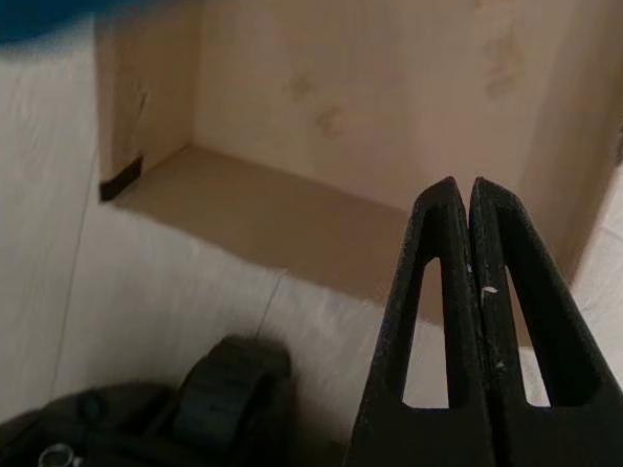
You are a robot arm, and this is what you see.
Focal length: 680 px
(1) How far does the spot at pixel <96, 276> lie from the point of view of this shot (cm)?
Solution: 73.2 cm
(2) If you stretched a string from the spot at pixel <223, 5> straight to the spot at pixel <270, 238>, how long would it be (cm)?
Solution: 17.9 cm
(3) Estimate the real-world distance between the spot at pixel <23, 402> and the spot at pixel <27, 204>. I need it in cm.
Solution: 28.9 cm
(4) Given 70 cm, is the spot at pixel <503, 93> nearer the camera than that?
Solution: Yes
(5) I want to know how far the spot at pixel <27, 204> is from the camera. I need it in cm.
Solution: 72.0 cm
